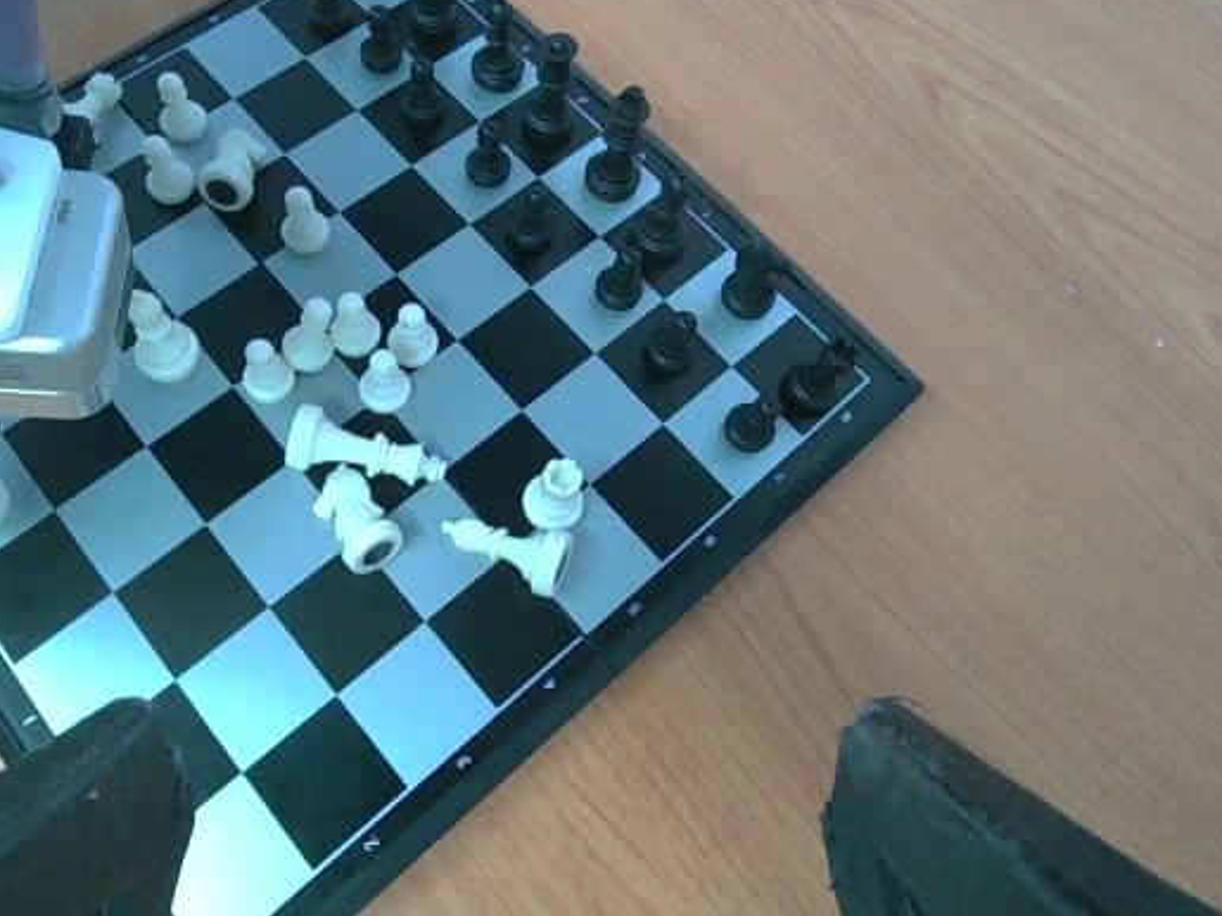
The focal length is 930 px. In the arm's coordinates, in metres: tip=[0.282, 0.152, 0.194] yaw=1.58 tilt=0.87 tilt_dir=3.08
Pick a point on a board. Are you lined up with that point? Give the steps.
Board: at (342, 708)
Where the gripper would land if it went straight down: (458, 802)
Offset right in the picture ≈ -0.032 m
Offset up in the picture ≈ 0.023 m
Picture right, in the arm's axes = (cos(yaw), sin(yaw)) = (cos(1.58), sin(1.58)) = (-0.009, 1.000)
Picture up, in the arm's axes = (-sin(yaw), cos(yaw)) = (-1.000, -0.009)
Move = offset right × picture right + offset up × picture up = -0.032 × (-0.009, 1.000) + 0.023 × (-1.000, -0.009) = (-0.023, -0.032) m
New position = tip + move = (0.282, 0.152) + (-0.023, -0.032) = (0.259, 0.120) m
Distance to move = √((-0.023)² + (-0.032)²) = 0.039 m
Lined up (within 0.02 m)? 0.039 ≥ 0.02, so no
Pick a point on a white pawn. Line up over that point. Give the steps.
White pawn: at (186, 119)
Where the gripper would land if it went straight down: (458, 802)
Offset right in the picture ≈ -0.100 m
Offset up in the picture ≈ 0.216 m
Picture right, in the arm's axes = (cos(yaw), sin(yaw)) = (cos(1.58), sin(1.58)) = (-0.009, 1.000)
Picture up, in the arm's axes = (-sin(yaw), cos(yaw)) = (-1.000, -0.009)
Move = offset right × picture right + offset up × picture up = -0.100 × (-0.009, 1.000) + 0.216 × (-1.000, -0.009) = (-0.215, -0.102) m
New position = tip + move = (0.282, 0.152) + (-0.215, -0.102) = (0.067, 0.050) m
Distance to move = √((-0.215)² + (-0.102)²) = 0.238 m
Lined up before the move (within 0.02 m)? 0.238 ≥ 0.02, so no
